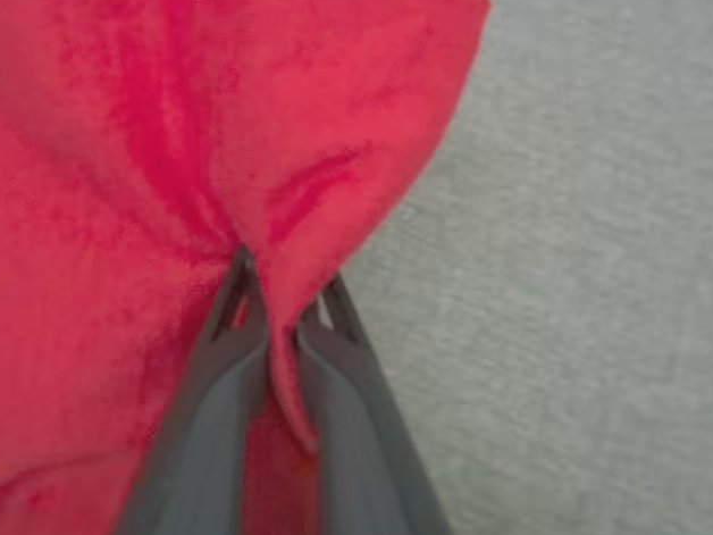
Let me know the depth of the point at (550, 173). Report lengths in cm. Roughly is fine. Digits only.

16

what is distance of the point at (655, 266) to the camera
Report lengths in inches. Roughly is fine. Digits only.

6

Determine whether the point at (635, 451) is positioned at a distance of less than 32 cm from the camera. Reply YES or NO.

YES.

